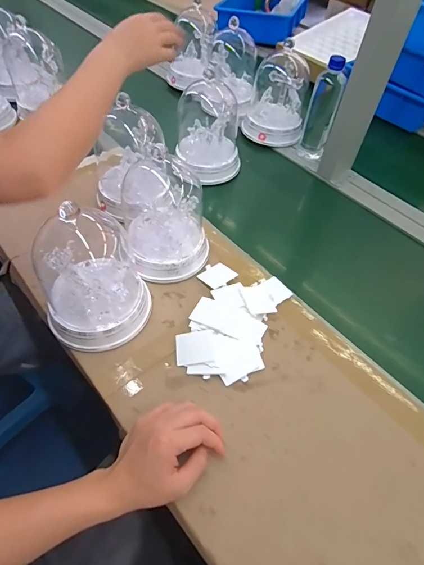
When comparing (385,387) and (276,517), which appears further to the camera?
(385,387)

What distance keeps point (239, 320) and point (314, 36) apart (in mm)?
1138

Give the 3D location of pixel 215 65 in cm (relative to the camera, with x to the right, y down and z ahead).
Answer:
(0.9, -56.3, 92.5)

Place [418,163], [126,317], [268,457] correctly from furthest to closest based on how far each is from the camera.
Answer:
[418,163] > [126,317] > [268,457]

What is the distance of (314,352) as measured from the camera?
543mm

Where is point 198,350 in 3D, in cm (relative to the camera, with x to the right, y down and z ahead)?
(-2.0, 9.9, 51.7)

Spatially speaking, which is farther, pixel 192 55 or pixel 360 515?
pixel 192 55

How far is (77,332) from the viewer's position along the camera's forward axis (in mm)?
500

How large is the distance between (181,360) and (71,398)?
79.7cm

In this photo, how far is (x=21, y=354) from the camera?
2.708 feet

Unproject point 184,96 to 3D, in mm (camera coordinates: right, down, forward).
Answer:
(-56, -381, 730)

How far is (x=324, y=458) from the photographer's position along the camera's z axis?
45.7cm

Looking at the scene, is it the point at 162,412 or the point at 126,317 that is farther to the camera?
the point at 126,317

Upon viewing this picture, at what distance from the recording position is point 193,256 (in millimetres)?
598

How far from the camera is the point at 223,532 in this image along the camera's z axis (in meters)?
0.398

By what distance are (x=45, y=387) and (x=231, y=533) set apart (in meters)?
0.832

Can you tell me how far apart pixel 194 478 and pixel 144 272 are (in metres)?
0.314

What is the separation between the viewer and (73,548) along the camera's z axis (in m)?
0.460

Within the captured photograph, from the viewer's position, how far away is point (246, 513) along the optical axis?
0.410m

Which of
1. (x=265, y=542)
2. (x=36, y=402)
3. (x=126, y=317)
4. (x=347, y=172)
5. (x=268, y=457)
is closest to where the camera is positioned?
(x=265, y=542)

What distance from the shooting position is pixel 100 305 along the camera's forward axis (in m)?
0.513

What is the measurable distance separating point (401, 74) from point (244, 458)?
96.3 centimetres

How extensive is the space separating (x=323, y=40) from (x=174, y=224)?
1.024 m
